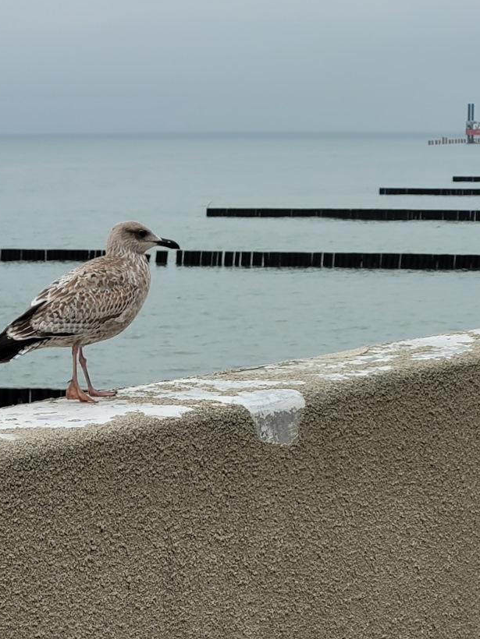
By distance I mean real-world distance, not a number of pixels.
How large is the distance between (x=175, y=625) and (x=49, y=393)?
13.6m

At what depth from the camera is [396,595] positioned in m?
2.01

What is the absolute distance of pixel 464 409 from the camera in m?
2.11

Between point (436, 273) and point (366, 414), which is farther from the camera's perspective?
point (436, 273)

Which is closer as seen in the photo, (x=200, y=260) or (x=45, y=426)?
(x=45, y=426)

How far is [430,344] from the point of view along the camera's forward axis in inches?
88.6

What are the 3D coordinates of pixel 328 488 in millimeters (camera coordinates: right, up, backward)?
(148, -283, -1906)

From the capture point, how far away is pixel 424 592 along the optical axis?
2059mm

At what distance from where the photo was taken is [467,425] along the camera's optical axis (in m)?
2.12

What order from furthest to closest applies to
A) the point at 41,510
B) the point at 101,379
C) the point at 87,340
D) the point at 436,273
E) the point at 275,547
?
the point at 436,273 > the point at 101,379 > the point at 87,340 > the point at 275,547 > the point at 41,510

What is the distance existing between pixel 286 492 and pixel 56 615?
1.48 feet

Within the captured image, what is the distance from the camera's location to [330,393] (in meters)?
1.91

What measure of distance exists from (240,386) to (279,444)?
0.14 meters

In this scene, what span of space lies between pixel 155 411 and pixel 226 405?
0.12 m

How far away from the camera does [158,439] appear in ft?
5.53

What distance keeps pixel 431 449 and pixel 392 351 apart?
0.74ft

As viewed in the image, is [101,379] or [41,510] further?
[101,379]

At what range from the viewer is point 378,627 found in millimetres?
1980

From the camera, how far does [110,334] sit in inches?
90.5

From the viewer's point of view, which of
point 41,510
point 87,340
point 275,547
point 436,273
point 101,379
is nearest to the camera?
point 41,510

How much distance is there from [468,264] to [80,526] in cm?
3133

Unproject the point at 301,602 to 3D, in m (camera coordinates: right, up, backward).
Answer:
(0.10, -0.47, -1.88)

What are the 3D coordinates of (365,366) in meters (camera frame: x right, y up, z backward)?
(0.22, -0.08, -2.05)
